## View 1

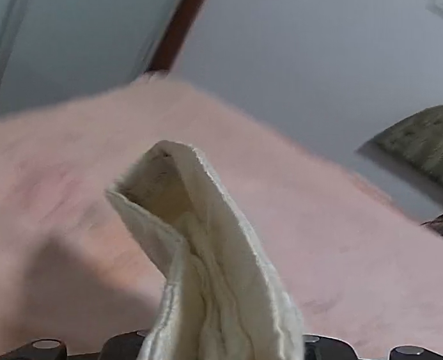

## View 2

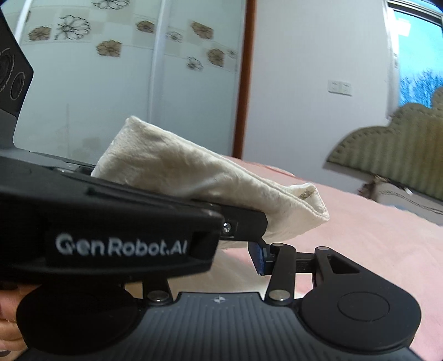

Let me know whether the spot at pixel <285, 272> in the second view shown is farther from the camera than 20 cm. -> no
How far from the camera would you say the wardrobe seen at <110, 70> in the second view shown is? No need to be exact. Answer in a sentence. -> The depth of the wardrobe seen at <110, 70> in the second view shown is 73 cm.
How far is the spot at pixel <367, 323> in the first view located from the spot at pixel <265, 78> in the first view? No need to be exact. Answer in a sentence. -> The distance from the spot at pixel <367, 323> in the first view to the spot at pixel <265, 78> in the first view is 128 cm.
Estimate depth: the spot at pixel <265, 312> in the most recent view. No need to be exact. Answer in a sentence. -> The depth of the spot at pixel <265, 312> in the most recent view is 5 cm.
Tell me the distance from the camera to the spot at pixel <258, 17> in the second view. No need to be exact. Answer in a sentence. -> The spot at pixel <258, 17> in the second view sits 124 cm from the camera.
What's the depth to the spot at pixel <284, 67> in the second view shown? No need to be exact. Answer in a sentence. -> In camera coordinates, the spot at pixel <284, 67> in the second view shown has a depth of 130 cm.
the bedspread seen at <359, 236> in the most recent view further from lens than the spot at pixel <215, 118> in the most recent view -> no
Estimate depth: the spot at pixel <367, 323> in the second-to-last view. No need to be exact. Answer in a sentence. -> In camera coordinates, the spot at pixel <367, 323> in the second-to-last view has a depth of 46 cm.
